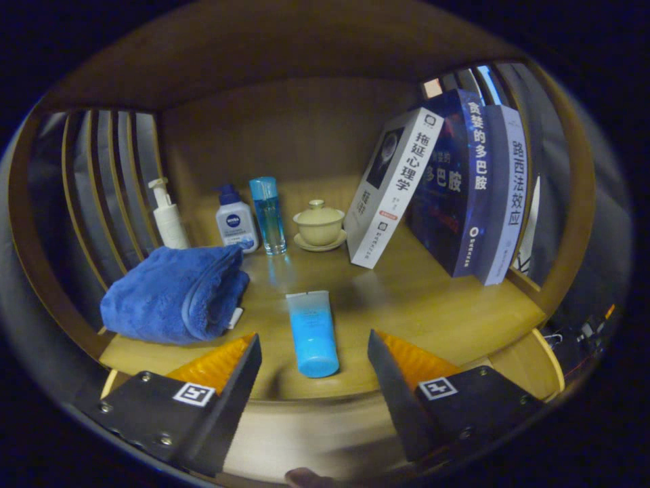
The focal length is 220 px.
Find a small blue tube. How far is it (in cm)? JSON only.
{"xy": [310, 368], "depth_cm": 13.9}
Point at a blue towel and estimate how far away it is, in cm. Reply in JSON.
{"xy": [168, 303], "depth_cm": 16.5}
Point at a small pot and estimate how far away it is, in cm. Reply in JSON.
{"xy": [319, 221], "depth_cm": 32.0}
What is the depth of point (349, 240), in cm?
33.4
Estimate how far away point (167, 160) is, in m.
0.337
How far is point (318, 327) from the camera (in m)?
0.169
